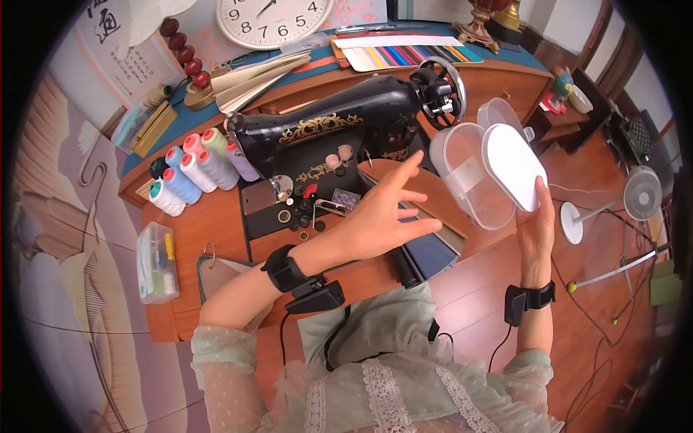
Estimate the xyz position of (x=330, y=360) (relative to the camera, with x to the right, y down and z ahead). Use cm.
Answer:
(-4.5, 30.6, 42.4)

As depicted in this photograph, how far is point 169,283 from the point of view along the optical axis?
34.2 centimetres

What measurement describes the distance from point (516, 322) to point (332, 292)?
28.4cm

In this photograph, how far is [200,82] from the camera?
14.86 inches

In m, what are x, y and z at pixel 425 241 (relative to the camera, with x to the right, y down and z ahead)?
(0.111, 0.028, 0.317)

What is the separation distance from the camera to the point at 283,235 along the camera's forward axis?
1.309ft

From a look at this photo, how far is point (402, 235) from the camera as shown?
0.698 ft

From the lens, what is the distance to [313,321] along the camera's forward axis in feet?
1.853

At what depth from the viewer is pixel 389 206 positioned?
21.4 cm

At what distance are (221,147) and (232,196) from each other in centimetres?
11.1

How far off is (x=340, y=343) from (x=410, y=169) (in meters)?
0.433

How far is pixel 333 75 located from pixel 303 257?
39.1cm

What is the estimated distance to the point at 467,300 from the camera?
106.9 cm

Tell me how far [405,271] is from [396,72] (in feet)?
1.296

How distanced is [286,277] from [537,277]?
334 mm

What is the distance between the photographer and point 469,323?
37.51 inches

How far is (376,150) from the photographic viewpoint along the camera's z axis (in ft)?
1.243

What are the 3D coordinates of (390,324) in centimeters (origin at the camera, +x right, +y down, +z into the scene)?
(9.5, 24.4, 48.7)
